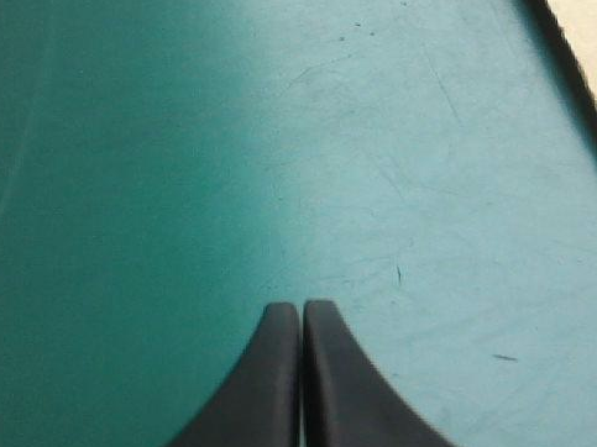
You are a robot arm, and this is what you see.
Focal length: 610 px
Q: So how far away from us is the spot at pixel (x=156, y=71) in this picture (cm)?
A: 31.4 cm
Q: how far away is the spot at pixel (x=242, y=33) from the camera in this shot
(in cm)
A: 32.3 cm
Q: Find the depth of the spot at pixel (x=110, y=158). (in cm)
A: 28.9 cm
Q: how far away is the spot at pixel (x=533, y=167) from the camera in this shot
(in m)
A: 0.278 m
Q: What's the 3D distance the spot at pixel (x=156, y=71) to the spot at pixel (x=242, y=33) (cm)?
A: 5.0 cm
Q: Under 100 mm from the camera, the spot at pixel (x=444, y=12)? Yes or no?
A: no
